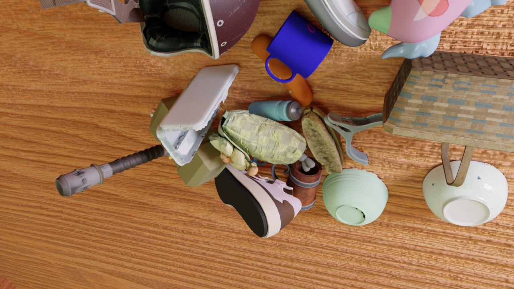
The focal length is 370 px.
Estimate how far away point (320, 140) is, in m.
0.741
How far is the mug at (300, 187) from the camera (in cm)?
85.1
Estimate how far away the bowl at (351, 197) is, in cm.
83.8
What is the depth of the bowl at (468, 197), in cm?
73.6
